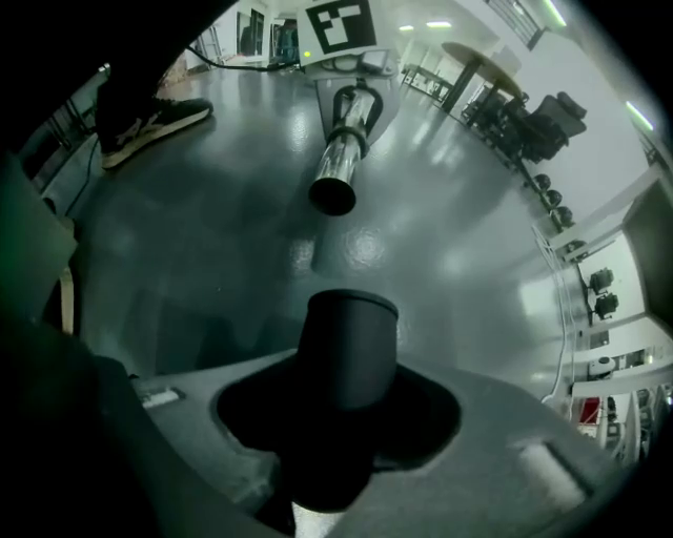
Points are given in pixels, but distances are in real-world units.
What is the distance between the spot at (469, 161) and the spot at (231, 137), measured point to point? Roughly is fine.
Measured point to point, the spot at (469, 161) and the spot at (231, 137) are 61 centimetres apart.
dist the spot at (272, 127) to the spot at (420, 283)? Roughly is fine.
Straight-line distance, the spot at (272, 127) to the spot at (420, 283): 36 centimetres.
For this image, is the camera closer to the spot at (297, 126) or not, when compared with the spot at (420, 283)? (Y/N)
N
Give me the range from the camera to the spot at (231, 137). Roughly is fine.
Along the camera's viewing axis, the spot at (231, 137) is 20 centimetres out.
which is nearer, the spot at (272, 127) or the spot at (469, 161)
Comparing the spot at (272, 127) with the spot at (469, 161), the nearer to the camera is the spot at (272, 127).
